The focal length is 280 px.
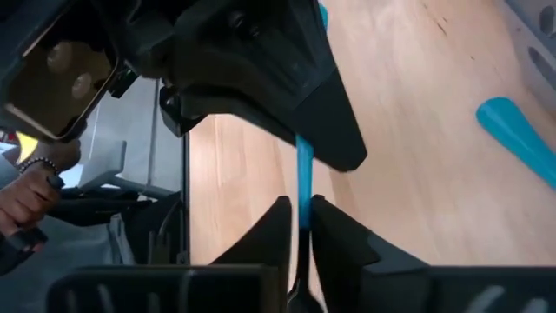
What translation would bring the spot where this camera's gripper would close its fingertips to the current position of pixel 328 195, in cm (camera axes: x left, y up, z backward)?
(-3.0, -1.1, -11.1)

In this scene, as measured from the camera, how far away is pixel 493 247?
0.483 ft

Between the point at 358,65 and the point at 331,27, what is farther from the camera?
the point at 331,27

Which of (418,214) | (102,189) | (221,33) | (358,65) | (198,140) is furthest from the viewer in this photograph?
(102,189)

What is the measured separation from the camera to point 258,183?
0.903 feet

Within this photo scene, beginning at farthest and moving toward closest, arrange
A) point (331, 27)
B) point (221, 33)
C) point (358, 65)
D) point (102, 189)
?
point (102, 189) > point (331, 27) > point (358, 65) > point (221, 33)

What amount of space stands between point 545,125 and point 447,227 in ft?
0.235

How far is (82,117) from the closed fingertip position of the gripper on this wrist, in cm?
9.8

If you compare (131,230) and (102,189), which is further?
(102,189)

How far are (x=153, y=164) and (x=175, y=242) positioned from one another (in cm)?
189.9

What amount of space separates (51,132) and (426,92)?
0.206 metres

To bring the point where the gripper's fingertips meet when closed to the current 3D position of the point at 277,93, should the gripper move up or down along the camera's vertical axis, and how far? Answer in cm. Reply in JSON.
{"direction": "up", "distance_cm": 4.1}

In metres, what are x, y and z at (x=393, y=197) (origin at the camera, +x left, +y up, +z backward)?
(-0.078, -0.027, -0.187)

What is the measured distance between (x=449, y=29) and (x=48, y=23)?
217 millimetres

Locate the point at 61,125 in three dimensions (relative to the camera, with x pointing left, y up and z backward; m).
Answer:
(0.082, 0.012, -0.107)

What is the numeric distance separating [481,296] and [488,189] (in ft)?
0.486

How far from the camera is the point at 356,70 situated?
231 mm

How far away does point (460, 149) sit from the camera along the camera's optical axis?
168 mm

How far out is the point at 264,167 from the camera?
0.903 feet

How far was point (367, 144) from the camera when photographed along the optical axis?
0.686 ft

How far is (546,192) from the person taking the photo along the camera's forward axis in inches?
5.47

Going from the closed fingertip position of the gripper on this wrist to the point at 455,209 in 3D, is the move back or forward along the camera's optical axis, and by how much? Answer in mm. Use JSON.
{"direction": "forward", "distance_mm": 53}

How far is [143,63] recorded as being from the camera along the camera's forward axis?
10.0 centimetres

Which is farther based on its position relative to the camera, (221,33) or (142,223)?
(142,223)

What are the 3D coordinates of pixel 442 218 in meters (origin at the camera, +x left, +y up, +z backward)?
(-0.098, -0.036, -0.166)

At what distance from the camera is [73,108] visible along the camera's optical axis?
0.109 m
